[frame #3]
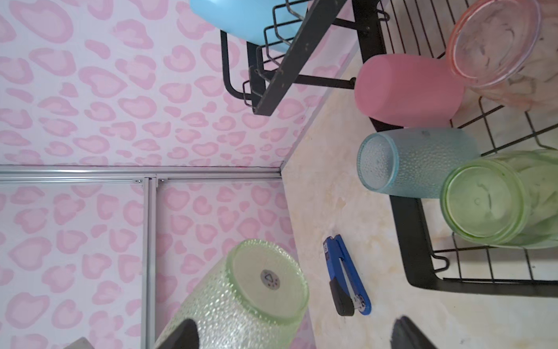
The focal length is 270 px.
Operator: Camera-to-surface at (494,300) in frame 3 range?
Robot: 28.4cm
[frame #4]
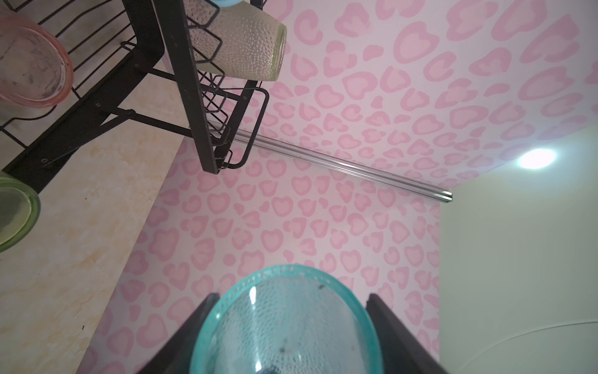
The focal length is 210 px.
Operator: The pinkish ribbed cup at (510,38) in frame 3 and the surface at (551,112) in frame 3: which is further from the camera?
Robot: the surface at (551,112) in frame 3
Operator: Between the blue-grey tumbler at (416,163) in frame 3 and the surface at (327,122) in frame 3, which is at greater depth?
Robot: the surface at (327,122) in frame 3
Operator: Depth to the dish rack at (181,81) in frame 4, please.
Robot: 16.1cm
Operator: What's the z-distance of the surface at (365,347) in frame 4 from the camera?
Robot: 6.8cm
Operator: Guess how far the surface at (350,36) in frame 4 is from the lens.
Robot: 38.7cm
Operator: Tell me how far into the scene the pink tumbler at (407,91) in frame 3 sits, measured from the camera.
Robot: 26.8cm
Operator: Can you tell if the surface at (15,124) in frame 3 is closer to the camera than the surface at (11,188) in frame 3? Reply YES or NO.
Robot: YES
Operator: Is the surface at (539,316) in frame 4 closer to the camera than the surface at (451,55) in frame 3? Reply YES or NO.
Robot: NO
